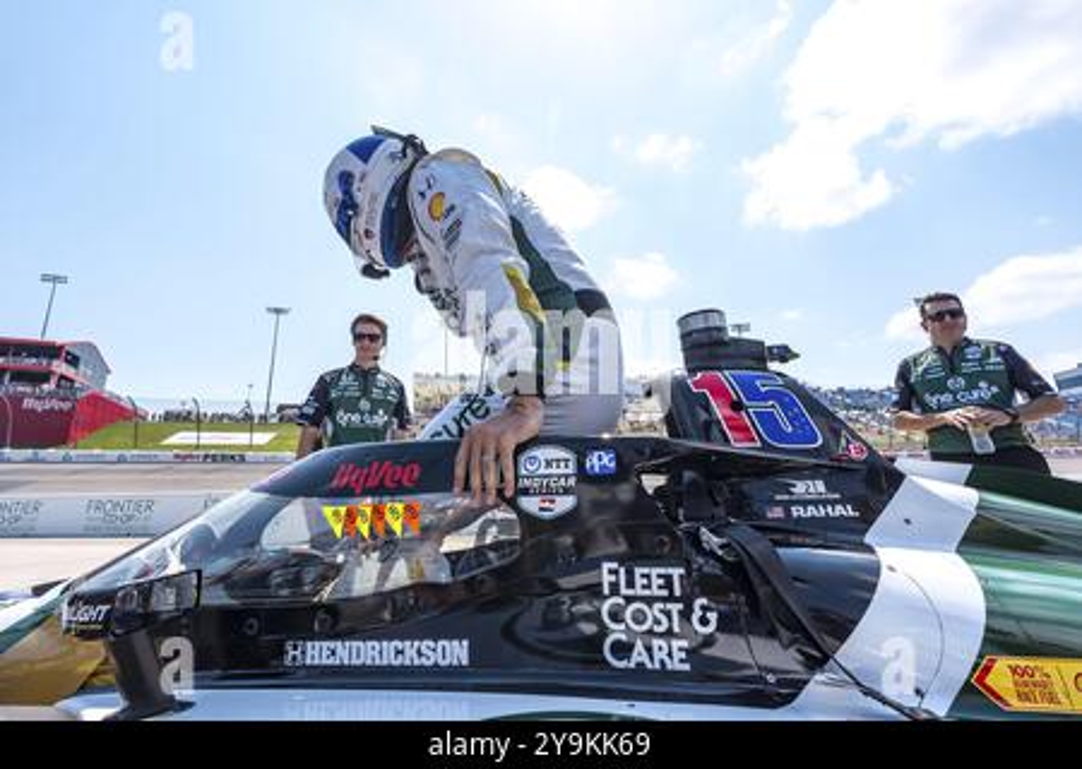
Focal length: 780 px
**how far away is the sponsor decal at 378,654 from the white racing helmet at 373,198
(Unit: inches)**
roughly 39.8 in

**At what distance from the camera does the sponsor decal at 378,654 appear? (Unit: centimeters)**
roughly 121.1 cm

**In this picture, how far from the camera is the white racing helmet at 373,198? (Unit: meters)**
roughly 1.759 m

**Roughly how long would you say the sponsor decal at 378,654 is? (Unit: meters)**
roughly 0.287 m

